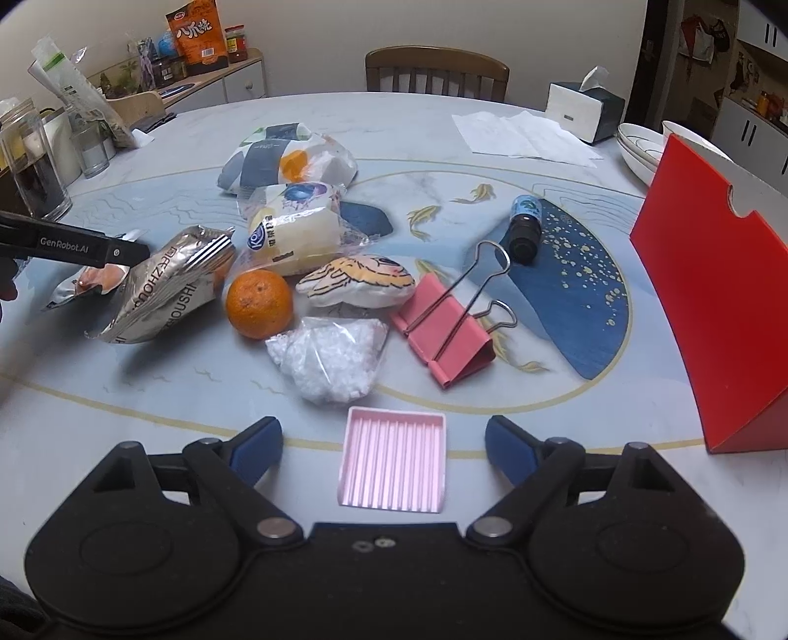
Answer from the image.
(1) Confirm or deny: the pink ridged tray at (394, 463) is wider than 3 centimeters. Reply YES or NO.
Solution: YES
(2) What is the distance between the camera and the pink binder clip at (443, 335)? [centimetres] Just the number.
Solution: 17.5
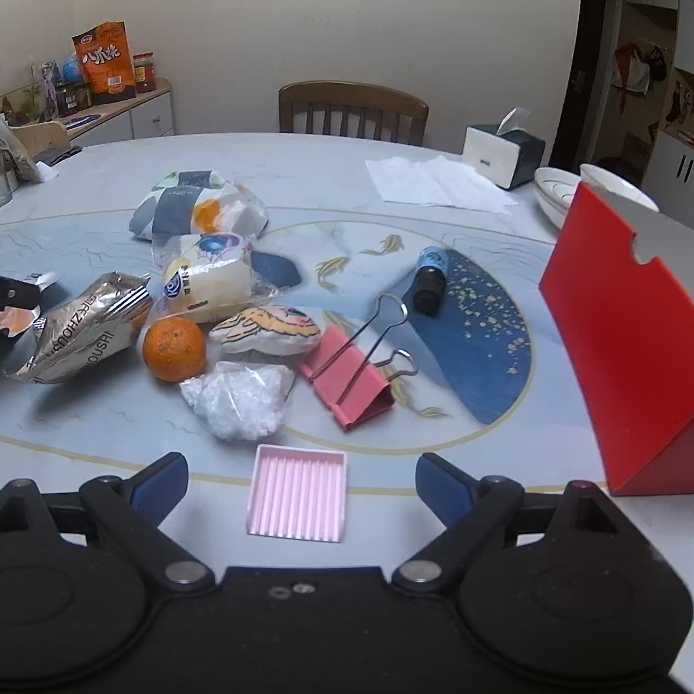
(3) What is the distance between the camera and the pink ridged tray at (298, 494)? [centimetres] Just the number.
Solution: 17.6
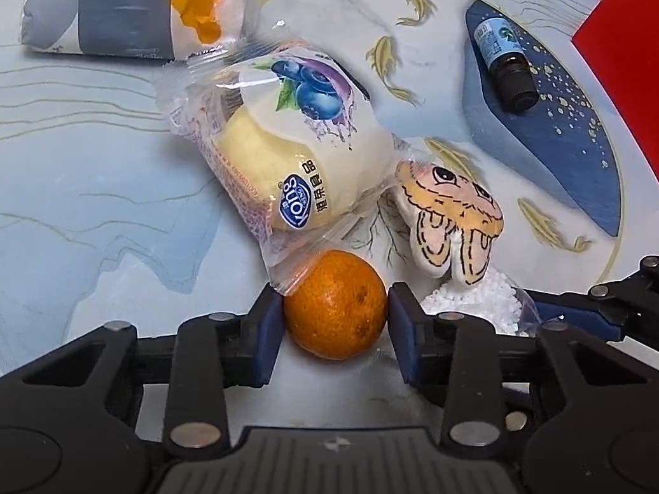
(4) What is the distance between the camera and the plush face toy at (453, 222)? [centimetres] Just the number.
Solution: 17.4
